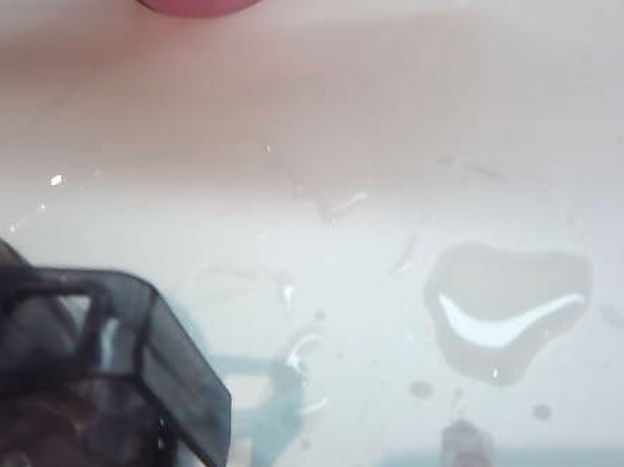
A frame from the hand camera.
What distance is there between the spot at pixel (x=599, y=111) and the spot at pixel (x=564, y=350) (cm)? It's about 8.4 cm.
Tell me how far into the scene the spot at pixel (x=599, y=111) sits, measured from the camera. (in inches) Around 8.0 in.
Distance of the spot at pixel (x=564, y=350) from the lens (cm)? That's 16.4 cm.
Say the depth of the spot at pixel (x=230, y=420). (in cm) It's 16.9 cm away.
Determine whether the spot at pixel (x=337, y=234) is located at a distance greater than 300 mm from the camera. no
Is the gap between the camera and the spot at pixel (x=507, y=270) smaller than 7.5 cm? no
